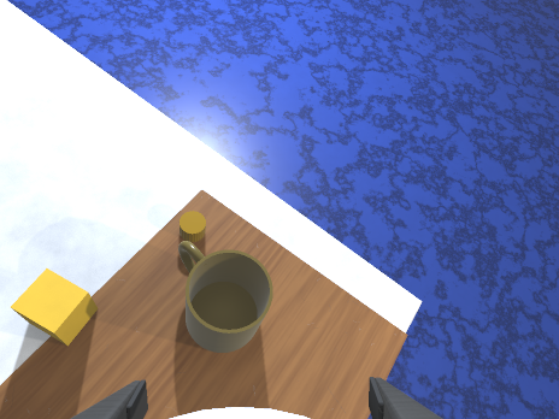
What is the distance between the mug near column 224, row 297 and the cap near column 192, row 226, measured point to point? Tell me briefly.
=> Estimated: 8.6 centimeters.
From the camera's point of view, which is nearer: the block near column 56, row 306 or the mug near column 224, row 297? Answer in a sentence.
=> The closer one is the block.
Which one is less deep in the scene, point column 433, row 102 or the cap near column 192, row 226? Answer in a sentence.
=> The cap near column 192, row 226 is closest.
